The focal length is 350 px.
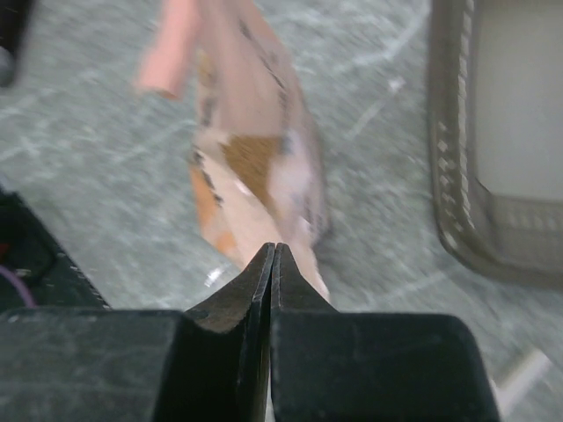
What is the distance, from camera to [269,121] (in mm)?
199

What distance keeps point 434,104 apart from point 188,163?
27.8 cm

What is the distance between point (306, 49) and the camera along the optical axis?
42.1 cm

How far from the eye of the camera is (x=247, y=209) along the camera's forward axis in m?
0.21

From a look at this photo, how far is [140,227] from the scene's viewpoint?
16.28 inches

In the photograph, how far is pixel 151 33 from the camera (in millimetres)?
456

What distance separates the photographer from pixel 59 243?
1.397ft

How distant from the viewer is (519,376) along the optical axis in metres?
0.33

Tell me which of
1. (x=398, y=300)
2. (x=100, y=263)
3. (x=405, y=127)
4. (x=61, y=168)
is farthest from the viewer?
(x=61, y=168)

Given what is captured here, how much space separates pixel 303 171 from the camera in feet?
0.77

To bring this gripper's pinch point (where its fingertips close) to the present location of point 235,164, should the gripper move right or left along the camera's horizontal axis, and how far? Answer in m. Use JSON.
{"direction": "left", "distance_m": 0.025}

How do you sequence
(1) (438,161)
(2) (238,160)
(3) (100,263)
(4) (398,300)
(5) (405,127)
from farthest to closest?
(3) (100,263) > (5) (405,127) > (4) (398,300) > (1) (438,161) > (2) (238,160)

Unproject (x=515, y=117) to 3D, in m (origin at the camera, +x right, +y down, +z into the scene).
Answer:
(0.245, -0.099, 0.369)

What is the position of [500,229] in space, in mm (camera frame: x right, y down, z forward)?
(176, 17, 284)

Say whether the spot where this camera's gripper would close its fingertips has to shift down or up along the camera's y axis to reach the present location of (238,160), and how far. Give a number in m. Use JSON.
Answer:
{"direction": "up", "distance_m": 0.046}

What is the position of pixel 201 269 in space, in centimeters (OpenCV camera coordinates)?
(-9.9, 6.9, 39.4)

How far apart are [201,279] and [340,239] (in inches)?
6.44

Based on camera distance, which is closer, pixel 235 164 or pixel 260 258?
pixel 260 258

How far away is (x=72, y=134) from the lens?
0.45m

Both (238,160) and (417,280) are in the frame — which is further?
(417,280)

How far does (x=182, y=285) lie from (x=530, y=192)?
14.10 inches

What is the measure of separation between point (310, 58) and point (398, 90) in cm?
11.2

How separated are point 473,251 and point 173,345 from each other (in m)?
0.31

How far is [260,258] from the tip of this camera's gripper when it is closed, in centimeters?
2.5

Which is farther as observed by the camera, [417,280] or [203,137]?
[417,280]

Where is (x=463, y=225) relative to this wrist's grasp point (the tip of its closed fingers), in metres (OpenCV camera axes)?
(0.152, -0.005, 0.140)

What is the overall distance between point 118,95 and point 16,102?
153mm
